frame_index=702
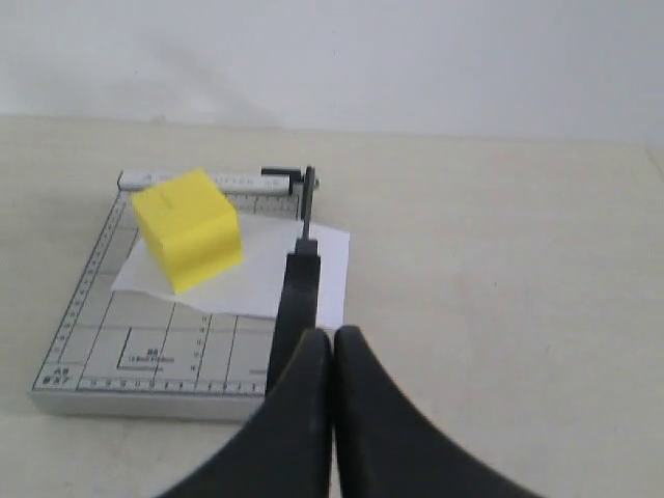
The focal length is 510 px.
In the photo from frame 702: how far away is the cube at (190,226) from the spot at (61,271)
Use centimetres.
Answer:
16.7
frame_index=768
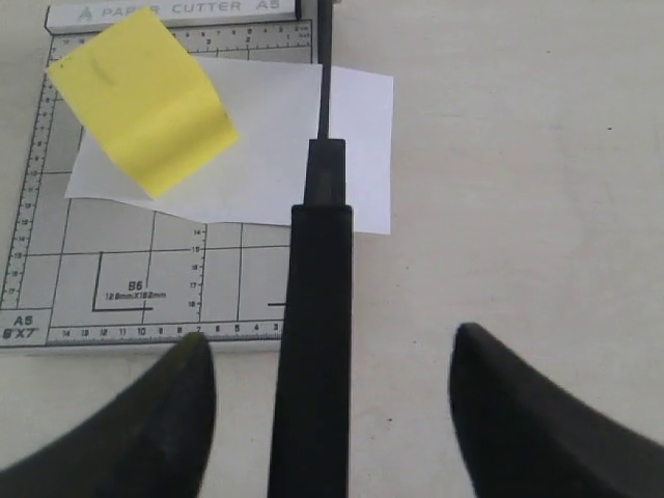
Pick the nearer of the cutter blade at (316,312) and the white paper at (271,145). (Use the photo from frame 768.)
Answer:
cutter blade
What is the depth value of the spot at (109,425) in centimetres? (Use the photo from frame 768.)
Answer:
7.9
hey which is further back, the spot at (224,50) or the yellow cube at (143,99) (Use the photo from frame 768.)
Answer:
spot at (224,50)
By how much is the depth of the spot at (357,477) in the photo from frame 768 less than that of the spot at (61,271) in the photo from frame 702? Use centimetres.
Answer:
19.6
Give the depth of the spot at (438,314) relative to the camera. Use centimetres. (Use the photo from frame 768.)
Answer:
29.0
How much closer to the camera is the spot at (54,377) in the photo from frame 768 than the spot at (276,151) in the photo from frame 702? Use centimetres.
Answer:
29.8
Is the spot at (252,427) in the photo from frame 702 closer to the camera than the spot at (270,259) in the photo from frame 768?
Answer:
Yep
